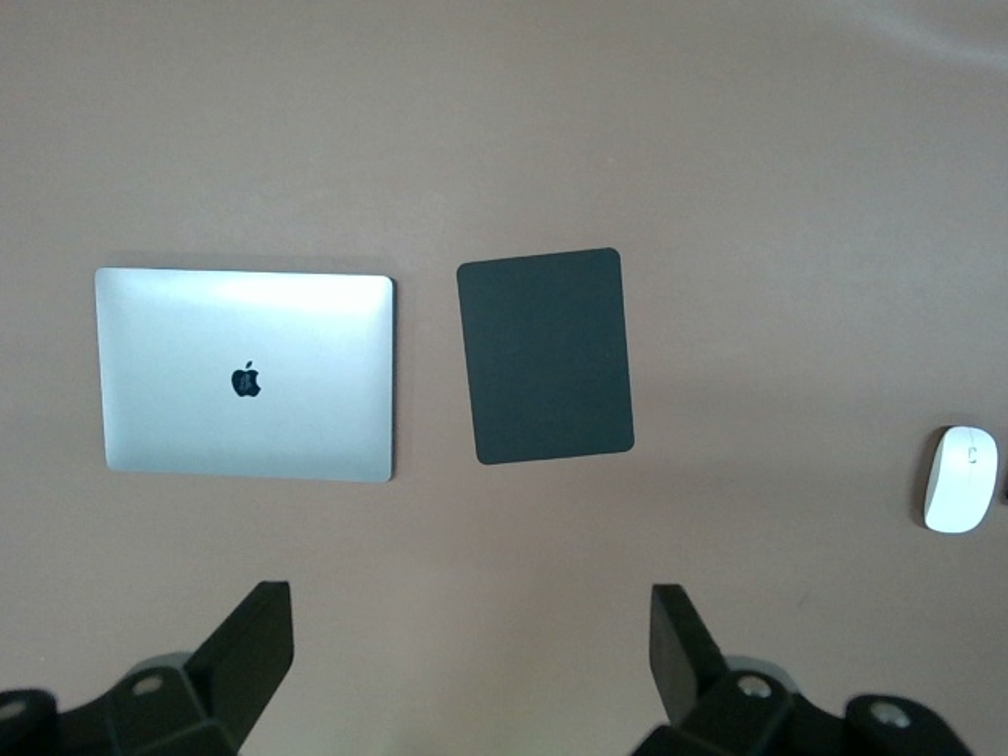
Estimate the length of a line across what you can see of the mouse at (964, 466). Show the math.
True size ≈ 11.1 cm
Edges: (952, 533), (971, 428)
Apparent size = √((971 - 952)² + (533 - 428)²) = 107 px
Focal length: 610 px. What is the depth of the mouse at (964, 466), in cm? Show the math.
Distance from the camera = focal length · true size / apparent size = 610 · 11.1 / 107 = 63.3 cm
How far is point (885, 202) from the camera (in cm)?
60.1
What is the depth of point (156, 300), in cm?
61.5
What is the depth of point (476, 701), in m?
0.672
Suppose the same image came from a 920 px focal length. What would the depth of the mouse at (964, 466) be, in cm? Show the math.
Distance from the camera = focal length · true size / apparent size = 920 · 11.1 / 107 = 95.4 cm
